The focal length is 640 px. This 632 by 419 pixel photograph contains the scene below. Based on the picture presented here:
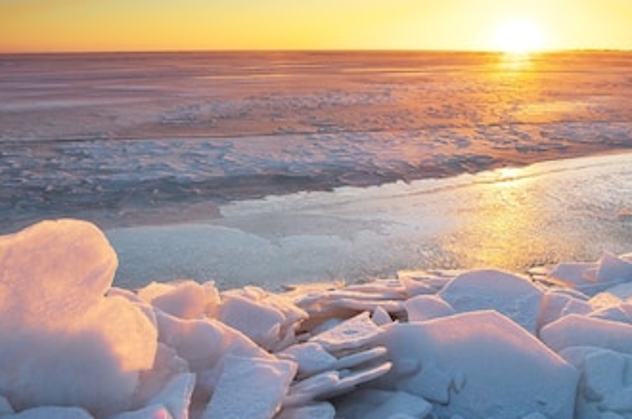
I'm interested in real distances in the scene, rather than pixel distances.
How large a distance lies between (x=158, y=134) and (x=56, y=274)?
6.99 metres

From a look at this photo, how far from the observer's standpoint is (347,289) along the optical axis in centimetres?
296

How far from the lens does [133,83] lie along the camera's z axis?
2047 centimetres

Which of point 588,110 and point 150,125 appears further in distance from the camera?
point 588,110

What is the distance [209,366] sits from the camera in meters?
2.08

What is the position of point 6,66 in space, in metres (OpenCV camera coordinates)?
(-18.03, -8.38, 37.81)

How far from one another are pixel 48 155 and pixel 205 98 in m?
7.35

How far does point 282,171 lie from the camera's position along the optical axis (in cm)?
634

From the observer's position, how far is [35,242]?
192cm

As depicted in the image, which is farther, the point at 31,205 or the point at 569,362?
the point at 31,205

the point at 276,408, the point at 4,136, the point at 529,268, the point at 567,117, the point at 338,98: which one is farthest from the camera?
the point at 338,98

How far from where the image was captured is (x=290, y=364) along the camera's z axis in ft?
6.47

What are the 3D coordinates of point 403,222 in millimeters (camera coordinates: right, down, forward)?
(639, 99, 4616)

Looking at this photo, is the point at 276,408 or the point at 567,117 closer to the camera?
the point at 276,408

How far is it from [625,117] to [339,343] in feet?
33.6

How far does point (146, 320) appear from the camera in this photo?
6.36ft

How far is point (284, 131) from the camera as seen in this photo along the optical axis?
9073mm

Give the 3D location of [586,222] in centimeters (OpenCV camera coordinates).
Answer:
(199, 10, 461)

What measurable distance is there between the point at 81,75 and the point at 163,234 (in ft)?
76.5

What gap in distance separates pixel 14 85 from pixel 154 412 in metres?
20.5

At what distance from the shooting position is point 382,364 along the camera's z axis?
6.80 feet

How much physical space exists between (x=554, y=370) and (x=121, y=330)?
131 cm

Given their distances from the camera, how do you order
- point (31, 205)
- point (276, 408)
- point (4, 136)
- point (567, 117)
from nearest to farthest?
point (276, 408)
point (31, 205)
point (4, 136)
point (567, 117)
